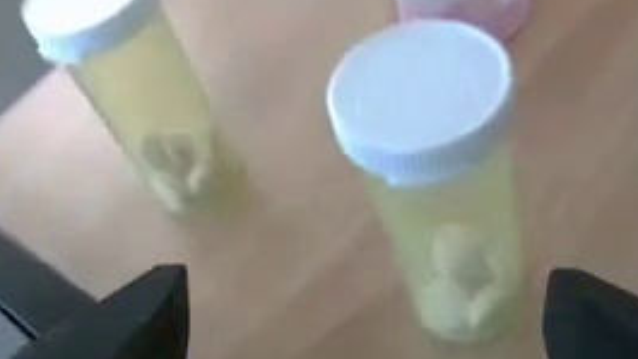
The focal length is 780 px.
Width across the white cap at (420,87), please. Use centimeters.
About 2.6 cm across.
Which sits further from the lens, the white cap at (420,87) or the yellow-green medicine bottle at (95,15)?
That would be the yellow-green medicine bottle.
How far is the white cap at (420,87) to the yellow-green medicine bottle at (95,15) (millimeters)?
Somewhere around 69 mm.
